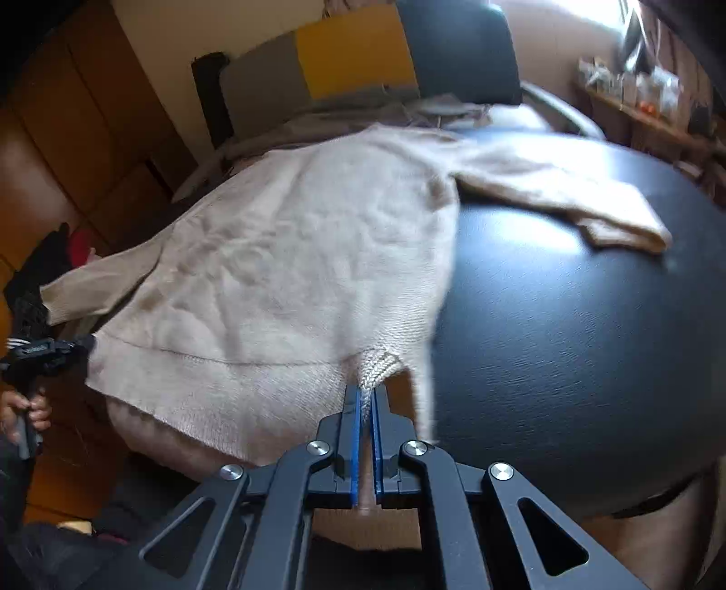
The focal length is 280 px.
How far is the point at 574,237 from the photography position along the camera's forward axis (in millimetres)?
200

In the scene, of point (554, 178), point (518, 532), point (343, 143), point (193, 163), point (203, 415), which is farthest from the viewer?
point (193, 163)

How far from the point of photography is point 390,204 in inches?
10.31

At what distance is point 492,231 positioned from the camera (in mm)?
228

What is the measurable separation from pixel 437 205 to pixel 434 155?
0.381 feet

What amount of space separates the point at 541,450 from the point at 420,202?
0.235 m

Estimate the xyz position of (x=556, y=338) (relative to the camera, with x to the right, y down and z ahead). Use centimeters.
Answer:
(13.5, 1.6, 15.9)

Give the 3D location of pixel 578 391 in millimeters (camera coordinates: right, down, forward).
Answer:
(140, 48, 135)

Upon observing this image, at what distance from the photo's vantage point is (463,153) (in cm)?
29.9

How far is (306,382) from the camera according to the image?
16.3 centimetres

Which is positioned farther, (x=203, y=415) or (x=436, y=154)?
(x=436, y=154)

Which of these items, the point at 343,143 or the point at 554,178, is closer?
the point at 554,178

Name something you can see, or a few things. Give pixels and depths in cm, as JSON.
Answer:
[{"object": "black round table", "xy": [566, 344], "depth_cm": 15.4}]

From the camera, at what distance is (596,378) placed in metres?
0.135

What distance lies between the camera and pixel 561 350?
154mm

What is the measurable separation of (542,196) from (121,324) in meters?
0.548

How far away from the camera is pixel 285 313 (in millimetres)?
211

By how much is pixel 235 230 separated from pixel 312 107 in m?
0.707
